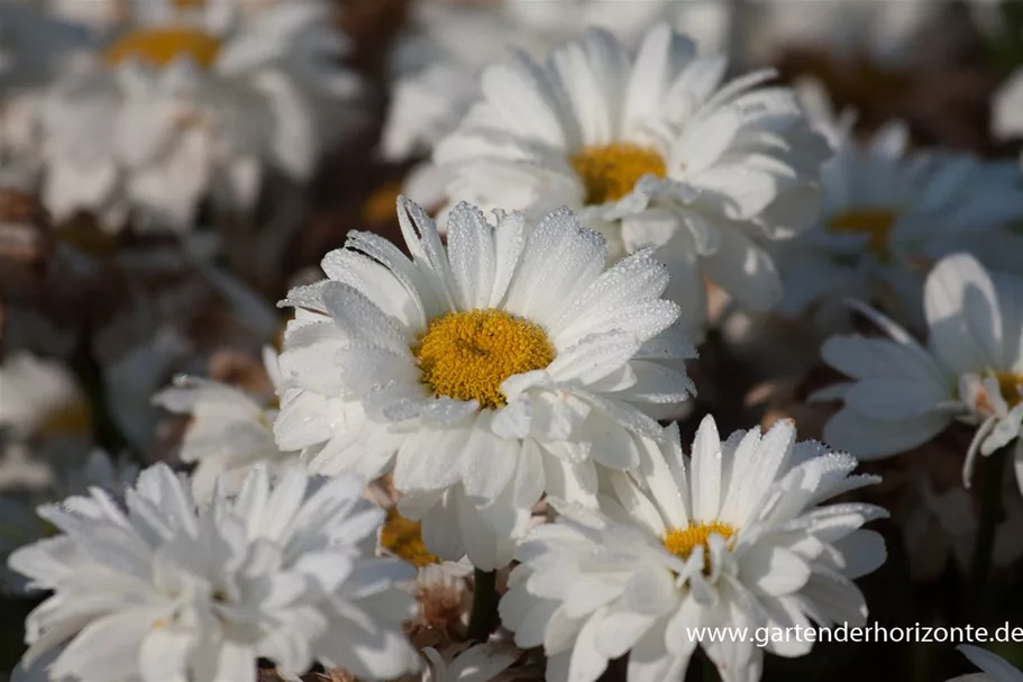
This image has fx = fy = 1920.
Could you estimate how far the yellow pollen disc @ (480, 354) is from the camera? Reply in plain English.
34.2 cm from the camera.

Find the distance between the white daisy flower @ (480, 371) and the camera. Reply in plain English.
About 33.9 cm.

Between the yellow pollen disc @ (480, 354) and the white daisy flower @ (480, 371), how far is it? Reply in plain English.
I get 0.5 cm.

What depth would a depth sensor at the camera report for the spot at (730, 261)? Reply in plain English.
Approximately 39.4 cm.

